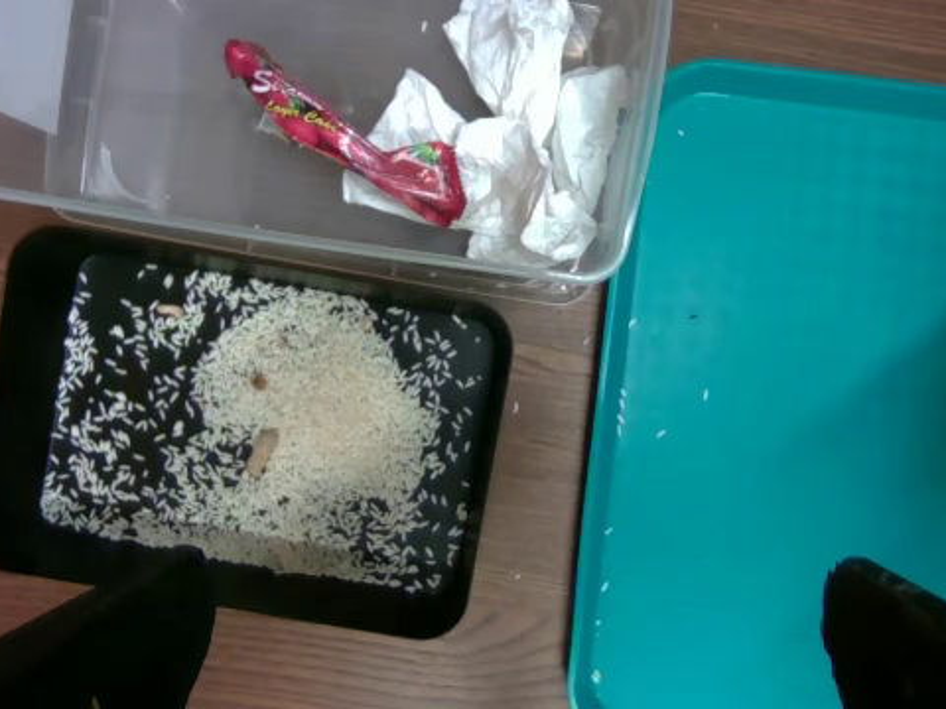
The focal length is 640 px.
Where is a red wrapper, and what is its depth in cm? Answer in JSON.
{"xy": [412, 170], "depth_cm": 34.3}
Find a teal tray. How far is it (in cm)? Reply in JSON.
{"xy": [832, 284], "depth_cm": 38.4}
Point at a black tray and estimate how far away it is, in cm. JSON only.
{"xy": [22, 544], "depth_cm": 37.0}
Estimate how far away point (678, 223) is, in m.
0.381
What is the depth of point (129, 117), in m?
0.371
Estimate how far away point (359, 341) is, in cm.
37.6
